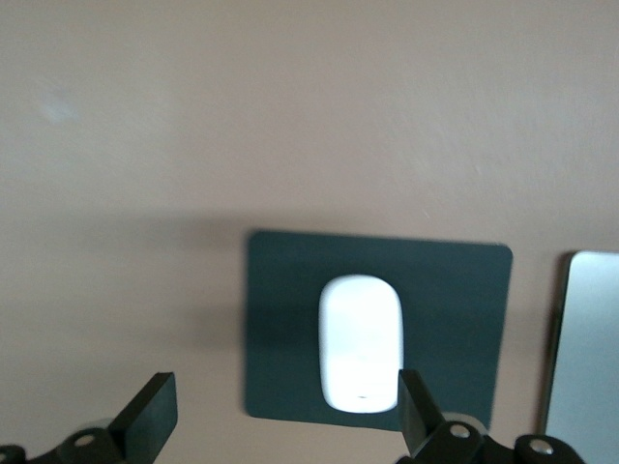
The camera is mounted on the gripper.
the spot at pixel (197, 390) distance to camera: 12.6 in
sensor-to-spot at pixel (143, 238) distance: 12.0 in
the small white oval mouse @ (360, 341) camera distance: 10.9 in
